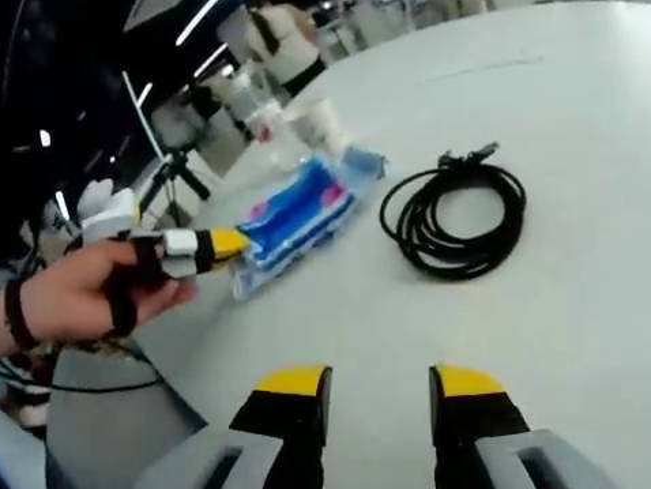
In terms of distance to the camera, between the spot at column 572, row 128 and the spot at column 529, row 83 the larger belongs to the spot at column 529, row 83.
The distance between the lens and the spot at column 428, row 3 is 182.0 centimetres.
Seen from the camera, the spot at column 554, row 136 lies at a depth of 19.5 centimetres.
